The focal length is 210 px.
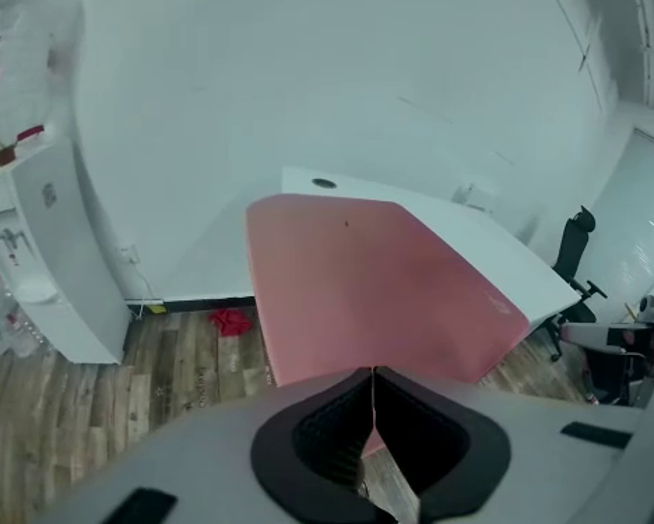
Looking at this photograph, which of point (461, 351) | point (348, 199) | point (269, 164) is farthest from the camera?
point (269, 164)

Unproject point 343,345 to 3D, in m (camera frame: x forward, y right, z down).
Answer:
(0.187, 0.013, 0.078)

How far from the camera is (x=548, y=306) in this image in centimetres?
30.1

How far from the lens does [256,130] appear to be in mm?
605

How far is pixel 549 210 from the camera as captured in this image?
1.369 meters

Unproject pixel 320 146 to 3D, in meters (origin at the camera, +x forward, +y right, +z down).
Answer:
(0.690, -0.031, -0.402)

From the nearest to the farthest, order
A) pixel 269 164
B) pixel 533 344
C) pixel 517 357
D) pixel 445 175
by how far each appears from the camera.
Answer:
1. pixel 269 164
2. pixel 445 175
3. pixel 517 357
4. pixel 533 344

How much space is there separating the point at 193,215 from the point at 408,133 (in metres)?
0.867

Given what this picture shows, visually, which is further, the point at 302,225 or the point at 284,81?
the point at 284,81

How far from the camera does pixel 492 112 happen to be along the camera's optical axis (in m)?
0.692

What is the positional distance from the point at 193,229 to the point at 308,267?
27.56 inches

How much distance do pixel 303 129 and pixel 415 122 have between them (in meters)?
0.435

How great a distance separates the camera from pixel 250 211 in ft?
1.183

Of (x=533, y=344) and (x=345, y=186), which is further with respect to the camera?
(x=533, y=344)

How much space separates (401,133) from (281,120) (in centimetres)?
44.8

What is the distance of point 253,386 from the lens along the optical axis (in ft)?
2.506

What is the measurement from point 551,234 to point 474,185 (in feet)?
7.024

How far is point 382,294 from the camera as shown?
25.2 centimetres

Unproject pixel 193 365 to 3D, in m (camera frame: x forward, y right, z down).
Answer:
(0.780, -0.570, 0.419)

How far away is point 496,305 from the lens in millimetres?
272

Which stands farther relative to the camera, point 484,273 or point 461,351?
point 484,273

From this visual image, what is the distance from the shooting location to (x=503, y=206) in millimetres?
1137

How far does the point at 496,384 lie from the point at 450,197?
1.121 m
